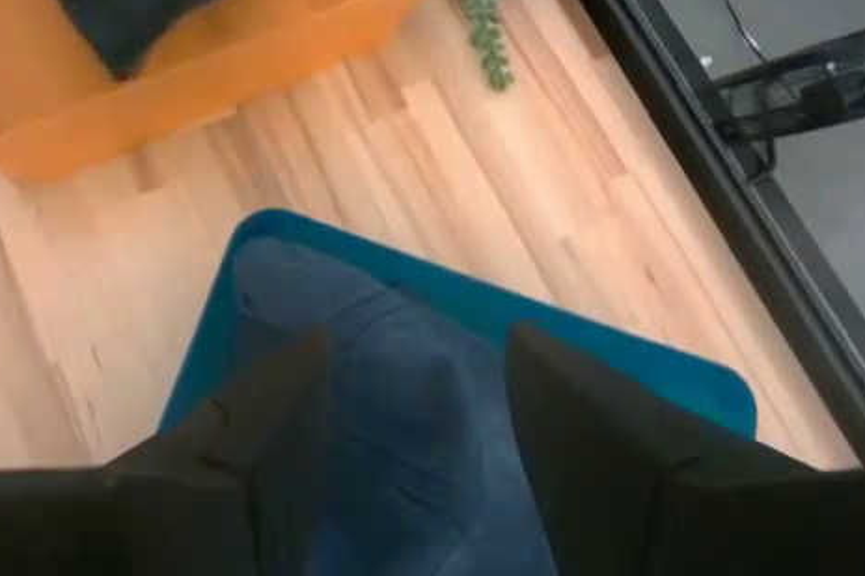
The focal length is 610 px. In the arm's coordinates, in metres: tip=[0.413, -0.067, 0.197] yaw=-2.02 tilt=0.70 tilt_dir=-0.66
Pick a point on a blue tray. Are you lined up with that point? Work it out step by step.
Blue tray: at (688, 379)
Where the gripper would land, going straight down: (315, 410)
Gap right in the picture ≈ 0.176 m
Gap up in the picture ≈ 0.014 m
Picture right, in the arm's axes = (cos(yaw), sin(yaw)) = (cos(-2.02), sin(-2.02)) = (-0.434, -0.901)
Picture up, in the arm's axes = (-sin(yaw), cos(yaw)) = (0.901, -0.434)
Move = gap right × picture right + gap up × picture up = 0.176 × (-0.434, -0.901) + 0.014 × (0.901, -0.434) = (-0.064, -0.165) m
New position = tip + move = (0.413, -0.067) + (-0.064, -0.165) = (0.349, -0.232) m
Length of the move = √((-0.064)² + (-0.165)²) = 0.177 m
Lined up (within 0.02 m)? 0.177 ≥ 0.02, so no
